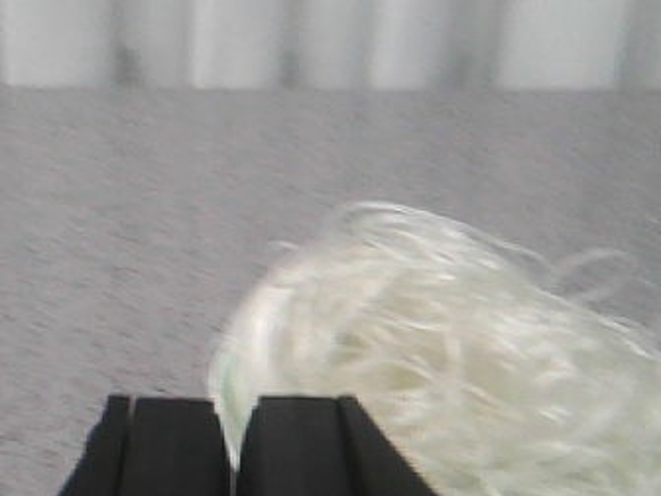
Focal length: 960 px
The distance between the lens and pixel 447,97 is 27.8 inches.
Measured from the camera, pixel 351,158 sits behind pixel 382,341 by 11.3 inches.
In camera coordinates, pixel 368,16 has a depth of 27.6 inches.
